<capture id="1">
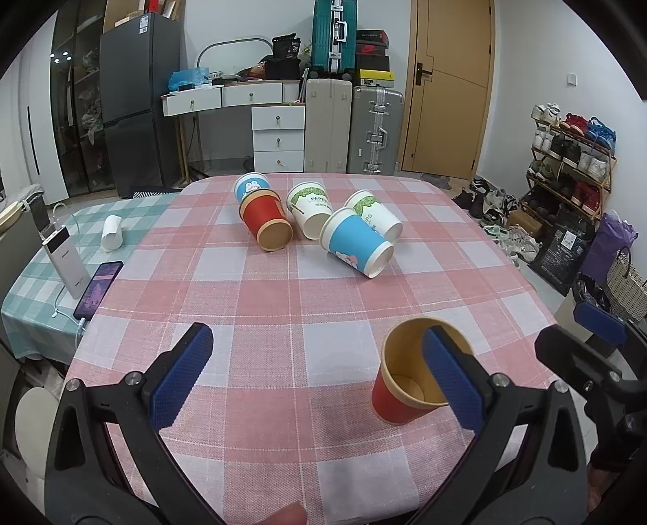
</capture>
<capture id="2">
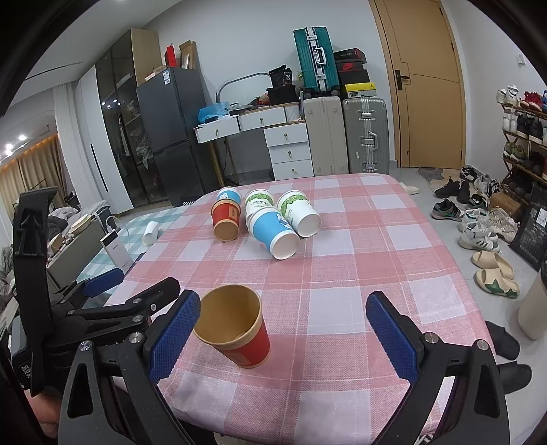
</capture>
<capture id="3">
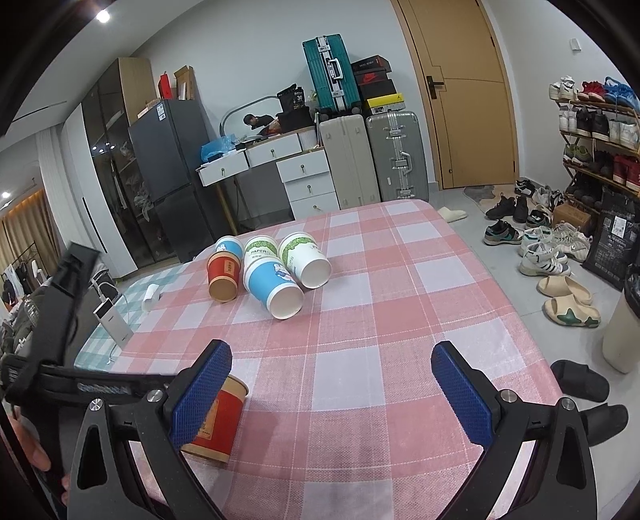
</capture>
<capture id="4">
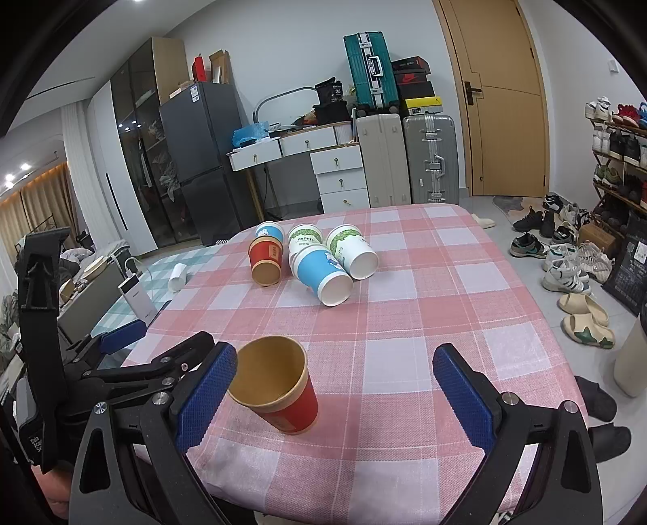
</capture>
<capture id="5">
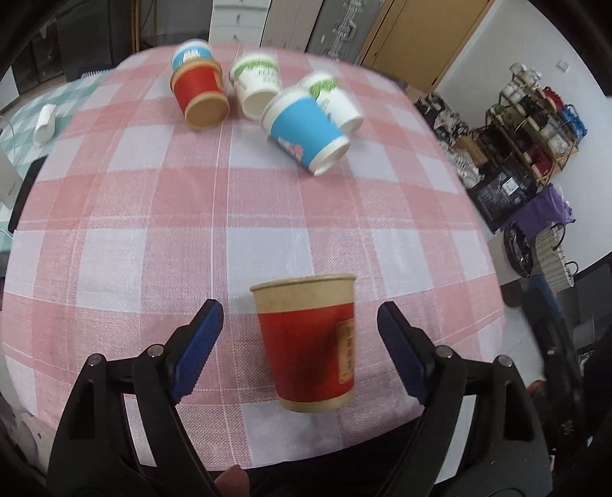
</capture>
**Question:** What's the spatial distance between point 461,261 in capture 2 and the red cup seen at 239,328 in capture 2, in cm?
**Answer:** Roughly 109.8 centimetres.

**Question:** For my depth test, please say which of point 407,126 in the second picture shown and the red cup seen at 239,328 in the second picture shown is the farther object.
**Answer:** Point 407,126 in the second picture shown.

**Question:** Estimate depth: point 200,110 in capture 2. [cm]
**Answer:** Roughly 171.2 centimetres.

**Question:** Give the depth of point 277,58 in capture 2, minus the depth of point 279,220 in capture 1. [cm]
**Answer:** 116.0 centimetres.

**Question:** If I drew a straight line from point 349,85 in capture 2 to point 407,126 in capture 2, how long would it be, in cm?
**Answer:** Roughly 83.8 centimetres.

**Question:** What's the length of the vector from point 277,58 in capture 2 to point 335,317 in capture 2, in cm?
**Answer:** Roughly 222.9 centimetres.

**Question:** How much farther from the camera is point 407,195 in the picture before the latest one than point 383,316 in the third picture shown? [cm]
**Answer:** 130.5 centimetres.

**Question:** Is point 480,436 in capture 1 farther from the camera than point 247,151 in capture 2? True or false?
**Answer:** False.

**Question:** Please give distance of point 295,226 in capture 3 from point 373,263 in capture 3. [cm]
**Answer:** Roughly 32.5 centimetres.

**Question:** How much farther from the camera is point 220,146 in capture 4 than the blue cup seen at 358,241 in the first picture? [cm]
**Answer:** 130.8 centimetres.

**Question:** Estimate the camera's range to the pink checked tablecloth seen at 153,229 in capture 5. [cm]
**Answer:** Roughly 18.7 centimetres.

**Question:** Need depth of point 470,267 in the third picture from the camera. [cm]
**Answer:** Roughly 32.2 centimetres.

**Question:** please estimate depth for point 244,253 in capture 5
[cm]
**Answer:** Roughly 20.1 centimetres.

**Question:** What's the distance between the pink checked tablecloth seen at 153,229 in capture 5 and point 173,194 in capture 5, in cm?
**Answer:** Roughly 4.2 centimetres.

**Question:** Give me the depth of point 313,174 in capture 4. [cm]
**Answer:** Roughly 205.4 centimetres.

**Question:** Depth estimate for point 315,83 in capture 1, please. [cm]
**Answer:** Roughly 127.2 centimetres.

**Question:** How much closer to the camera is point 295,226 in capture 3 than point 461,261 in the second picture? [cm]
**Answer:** 11.3 centimetres.

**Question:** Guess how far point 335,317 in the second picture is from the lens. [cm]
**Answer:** Roughly 24.4 centimetres.

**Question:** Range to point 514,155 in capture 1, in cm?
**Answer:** Roughly 171.8 centimetres.

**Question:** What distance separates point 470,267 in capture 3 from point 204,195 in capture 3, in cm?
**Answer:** Roughly 201.2 centimetres.

